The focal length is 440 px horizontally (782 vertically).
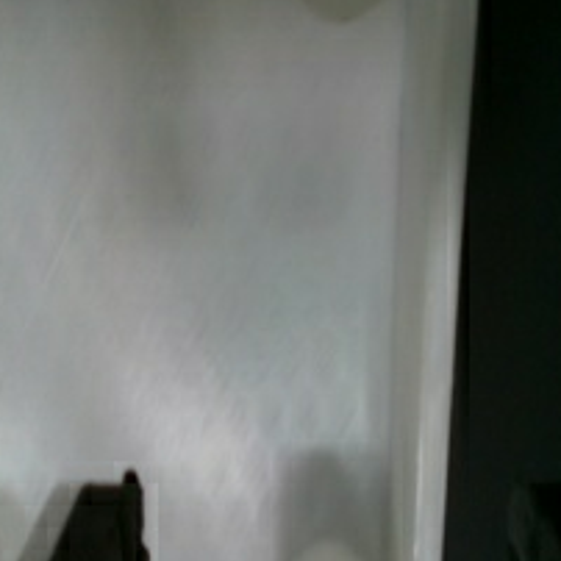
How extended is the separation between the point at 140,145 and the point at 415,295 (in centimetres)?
7.5

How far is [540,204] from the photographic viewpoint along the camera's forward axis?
0.378ft

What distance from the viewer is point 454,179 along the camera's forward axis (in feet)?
0.372

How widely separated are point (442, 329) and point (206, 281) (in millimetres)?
65

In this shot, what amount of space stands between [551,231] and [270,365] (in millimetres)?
79

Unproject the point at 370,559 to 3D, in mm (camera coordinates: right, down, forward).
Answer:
(28, 48, 133)

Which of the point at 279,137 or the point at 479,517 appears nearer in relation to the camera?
the point at 279,137

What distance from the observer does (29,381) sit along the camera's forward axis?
0.122m

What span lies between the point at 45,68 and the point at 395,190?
8.8cm

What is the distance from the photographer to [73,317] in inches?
4.69

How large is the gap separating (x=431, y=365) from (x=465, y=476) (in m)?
0.025

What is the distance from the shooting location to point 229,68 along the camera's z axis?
4.22 inches

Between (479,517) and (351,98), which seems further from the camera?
(479,517)

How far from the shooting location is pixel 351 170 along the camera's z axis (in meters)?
0.112

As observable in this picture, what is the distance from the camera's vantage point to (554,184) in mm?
114

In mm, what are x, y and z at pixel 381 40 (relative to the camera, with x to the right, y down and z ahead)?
(25, -33, 106)

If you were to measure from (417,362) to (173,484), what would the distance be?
0.238 feet

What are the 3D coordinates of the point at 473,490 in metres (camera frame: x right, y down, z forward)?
(0.058, 0.036, 0.131)

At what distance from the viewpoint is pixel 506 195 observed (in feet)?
0.376

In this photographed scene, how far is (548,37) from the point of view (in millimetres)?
107

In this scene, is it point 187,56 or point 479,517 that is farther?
point 479,517
